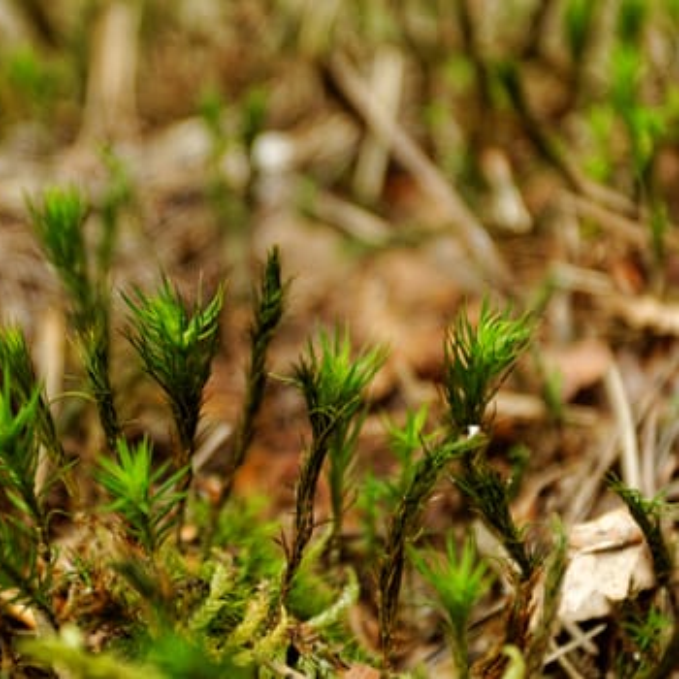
To pick up the brown dead leaf at (604, 567), how wide is it across?
Answer:
1.5 centimeters
What's the depth to the small green sprout at (328, 429)?
Answer:
24.3 centimeters
Find the distance between the brown dead leaf at (604, 567) and the small green sprout at (328, 429).
Answer:
6.1 centimeters
Along its longest axis, how long is the small green sprout at (328, 429)?
Answer:
4.3 centimeters
Could you estimate how far the brown dead leaf at (604, 567) is from the camera?
Answer:
26.7 centimeters
